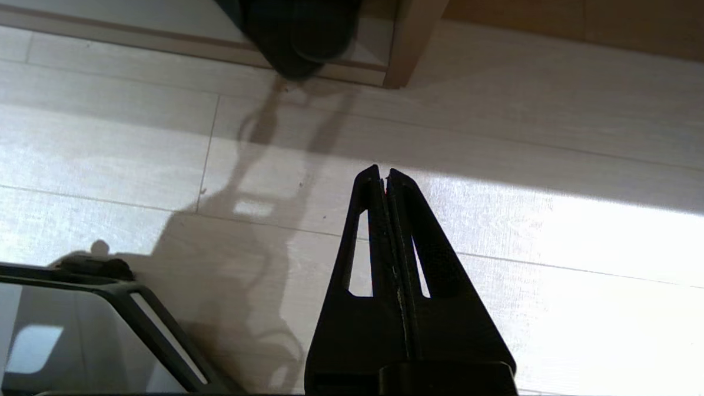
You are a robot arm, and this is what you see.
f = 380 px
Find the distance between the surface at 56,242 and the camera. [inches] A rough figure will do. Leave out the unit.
23

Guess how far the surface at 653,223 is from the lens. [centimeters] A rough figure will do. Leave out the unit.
63

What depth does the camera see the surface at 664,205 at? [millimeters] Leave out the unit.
636

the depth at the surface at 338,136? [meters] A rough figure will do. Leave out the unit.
0.61

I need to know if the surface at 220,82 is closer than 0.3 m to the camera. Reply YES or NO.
NO

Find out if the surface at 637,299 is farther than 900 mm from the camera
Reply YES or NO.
NO

